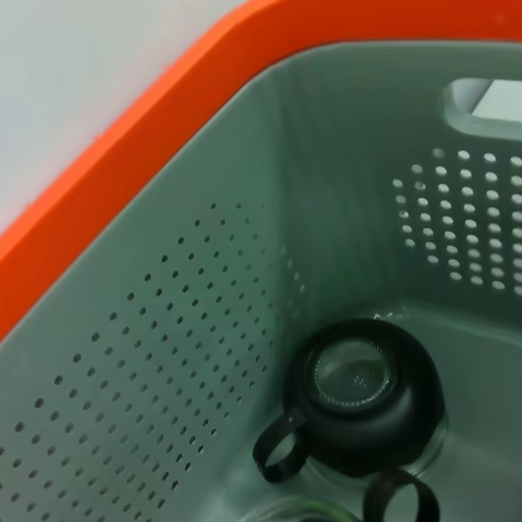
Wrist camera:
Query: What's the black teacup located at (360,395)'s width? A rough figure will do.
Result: approx. 7 cm
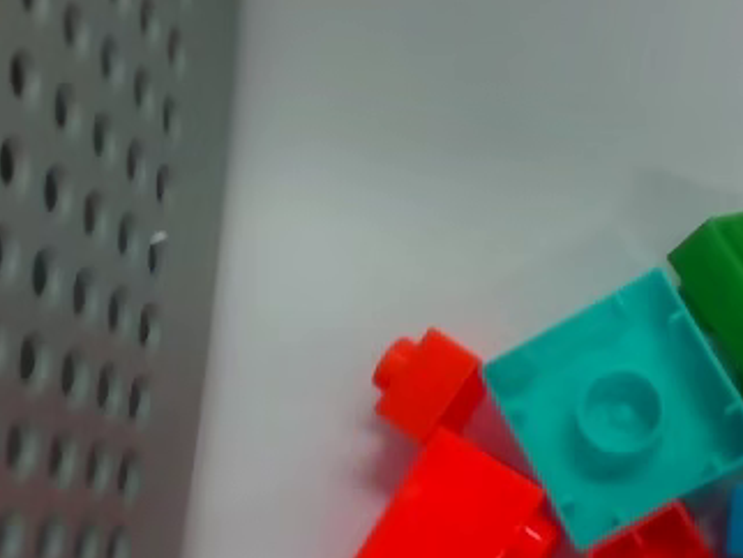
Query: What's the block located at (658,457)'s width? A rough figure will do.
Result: approx. 3 cm
